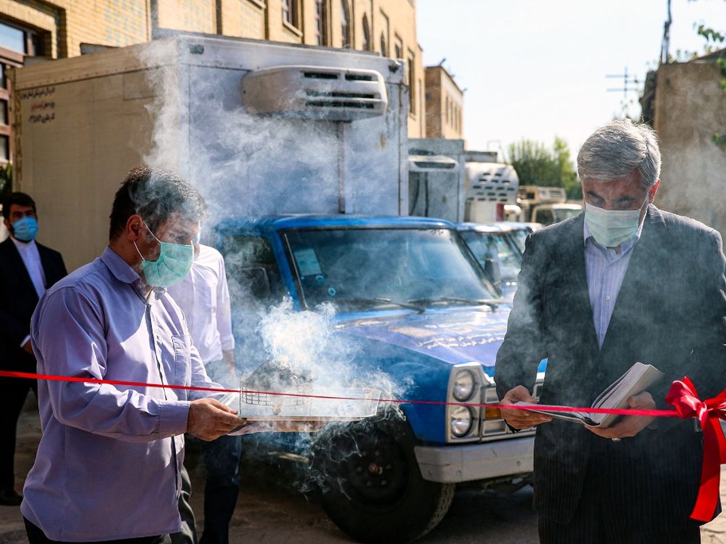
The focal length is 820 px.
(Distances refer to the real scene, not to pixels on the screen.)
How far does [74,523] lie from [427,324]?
3.16 meters

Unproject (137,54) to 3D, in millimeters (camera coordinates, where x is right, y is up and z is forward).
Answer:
(-1904, 1832, 6963)

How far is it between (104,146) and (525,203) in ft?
89.7

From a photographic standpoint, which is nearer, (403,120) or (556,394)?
(556,394)

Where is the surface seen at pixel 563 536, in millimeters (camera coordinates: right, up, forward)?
(651, -863, 2679)

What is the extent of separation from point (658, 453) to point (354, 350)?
8.44 ft

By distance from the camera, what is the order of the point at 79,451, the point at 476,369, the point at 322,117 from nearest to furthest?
the point at 79,451
the point at 476,369
the point at 322,117

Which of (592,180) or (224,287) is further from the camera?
(224,287)

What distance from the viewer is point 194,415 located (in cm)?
237

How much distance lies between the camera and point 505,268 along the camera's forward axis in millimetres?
10487

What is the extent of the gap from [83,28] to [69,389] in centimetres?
1084

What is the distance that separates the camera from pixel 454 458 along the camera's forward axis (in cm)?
461

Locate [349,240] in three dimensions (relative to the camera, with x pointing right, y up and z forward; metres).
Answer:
(-0.10, 0.23, 6.01)

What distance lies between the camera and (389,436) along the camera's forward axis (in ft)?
15.8

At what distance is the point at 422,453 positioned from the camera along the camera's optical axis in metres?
4.65

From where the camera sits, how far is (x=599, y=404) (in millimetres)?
2538

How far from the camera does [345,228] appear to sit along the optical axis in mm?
6103

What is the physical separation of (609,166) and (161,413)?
1548mm

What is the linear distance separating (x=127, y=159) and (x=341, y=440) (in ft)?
11.6

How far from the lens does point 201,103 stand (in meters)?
6.70

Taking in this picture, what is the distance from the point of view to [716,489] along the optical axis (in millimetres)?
2426

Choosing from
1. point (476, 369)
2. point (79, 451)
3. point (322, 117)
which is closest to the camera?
point (79, 451)
